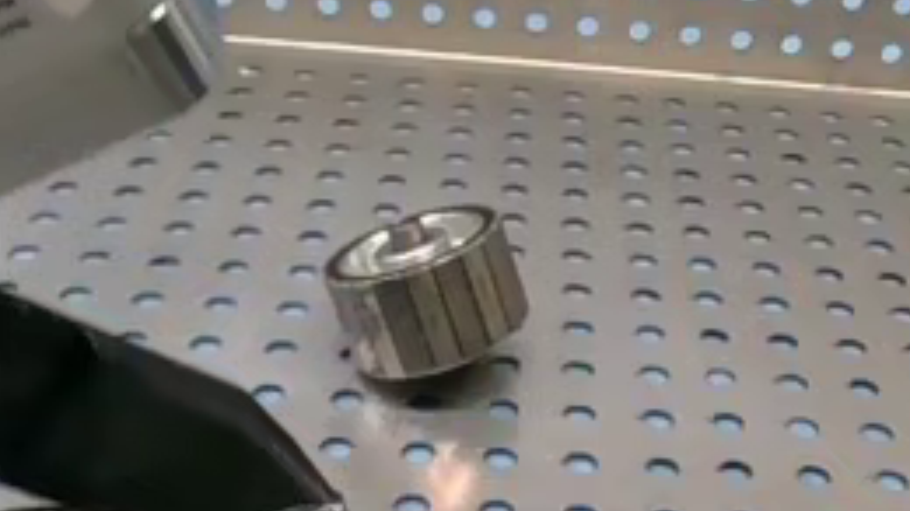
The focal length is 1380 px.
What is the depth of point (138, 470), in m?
0.175
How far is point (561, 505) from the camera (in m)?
0.242
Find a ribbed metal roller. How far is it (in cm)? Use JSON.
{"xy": [428, 295], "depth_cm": 25.2}
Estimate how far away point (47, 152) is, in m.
0.116
